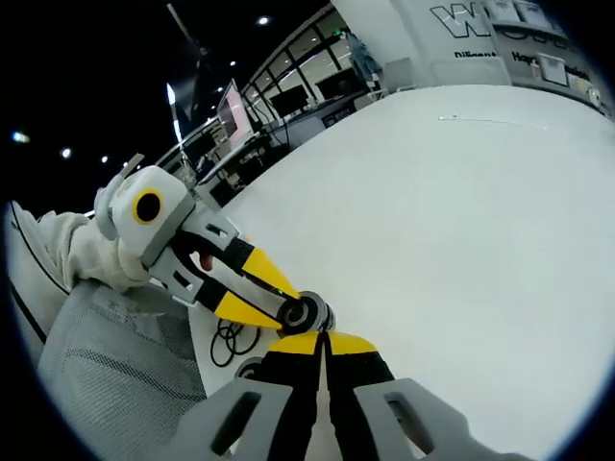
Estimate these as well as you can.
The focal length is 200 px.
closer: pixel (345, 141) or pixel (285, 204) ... Pixel (285, 204)
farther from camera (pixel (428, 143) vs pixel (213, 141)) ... Pixel (213, 141)
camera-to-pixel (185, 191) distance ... 15 cm
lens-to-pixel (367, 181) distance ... 26 cm
